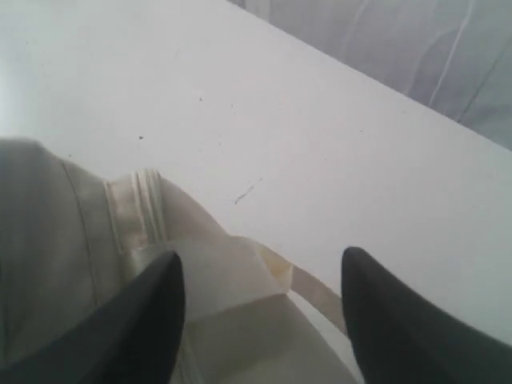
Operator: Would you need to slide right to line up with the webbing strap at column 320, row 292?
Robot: Yes.
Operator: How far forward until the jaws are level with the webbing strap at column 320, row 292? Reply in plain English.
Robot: Measured along the approach axis, the fingertips are short of the webbing strap at column 320, row 292 by 17.6 centimeters.
